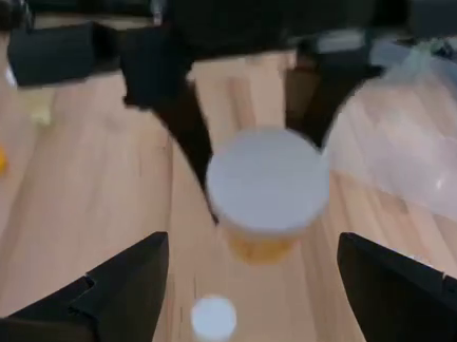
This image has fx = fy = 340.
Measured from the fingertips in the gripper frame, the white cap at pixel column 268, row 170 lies 1 centimetre to the right, 1 centimetre up and 3 centimetres forward.
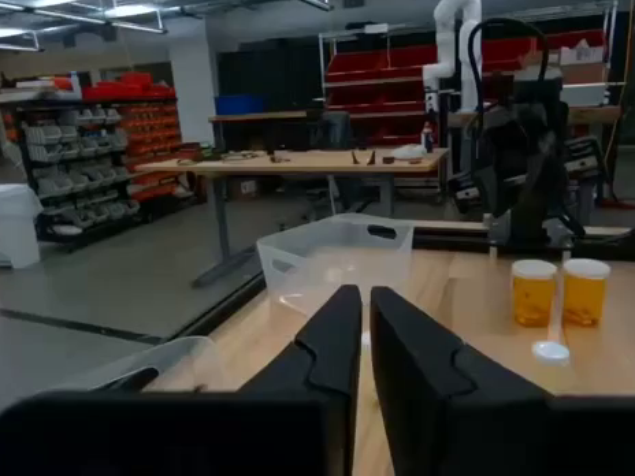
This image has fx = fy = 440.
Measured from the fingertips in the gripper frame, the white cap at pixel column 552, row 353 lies 21 centimetres to the right, 21 centimetres down and 28 centimetres forward.
